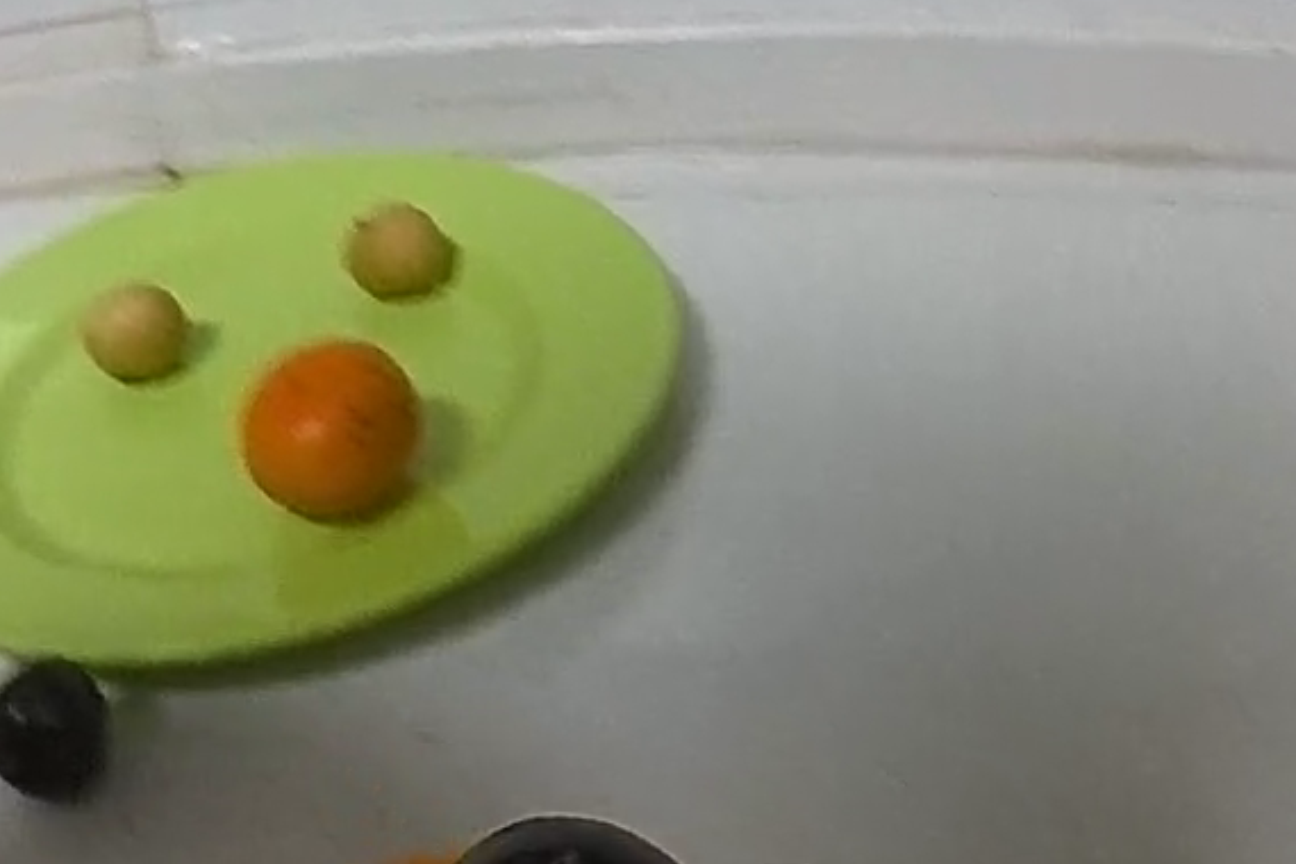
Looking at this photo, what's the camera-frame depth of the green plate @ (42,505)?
about 33.2 centimeters

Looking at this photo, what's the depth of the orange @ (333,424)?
about 29.7 centimeters

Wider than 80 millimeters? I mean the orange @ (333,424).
no

